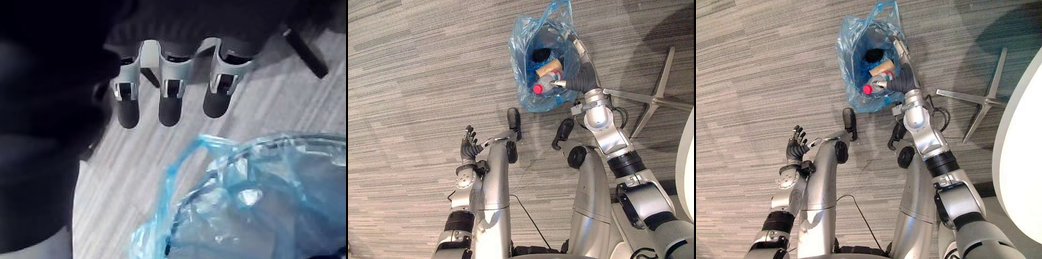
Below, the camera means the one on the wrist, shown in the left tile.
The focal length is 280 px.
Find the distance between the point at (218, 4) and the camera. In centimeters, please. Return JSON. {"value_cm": 6}
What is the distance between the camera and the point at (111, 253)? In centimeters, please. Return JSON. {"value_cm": 79}
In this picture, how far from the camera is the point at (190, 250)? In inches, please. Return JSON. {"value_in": 10}
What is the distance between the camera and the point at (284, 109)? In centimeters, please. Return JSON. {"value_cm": 56}
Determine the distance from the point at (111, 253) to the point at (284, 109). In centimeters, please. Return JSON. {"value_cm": 61}
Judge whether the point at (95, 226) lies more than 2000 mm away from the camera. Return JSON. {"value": false}
